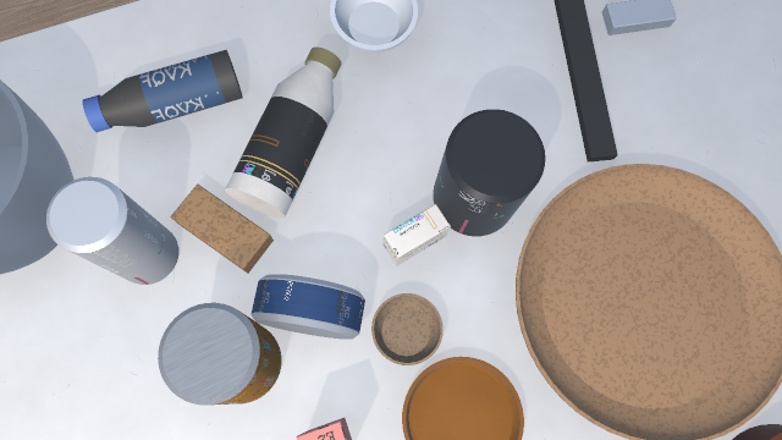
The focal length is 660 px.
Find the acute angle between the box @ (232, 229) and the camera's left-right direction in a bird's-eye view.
35°
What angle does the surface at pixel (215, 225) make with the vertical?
90°
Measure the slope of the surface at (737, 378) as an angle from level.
26°
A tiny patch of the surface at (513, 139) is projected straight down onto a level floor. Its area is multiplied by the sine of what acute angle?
90°
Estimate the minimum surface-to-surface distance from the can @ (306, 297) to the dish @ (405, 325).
0.5 inches
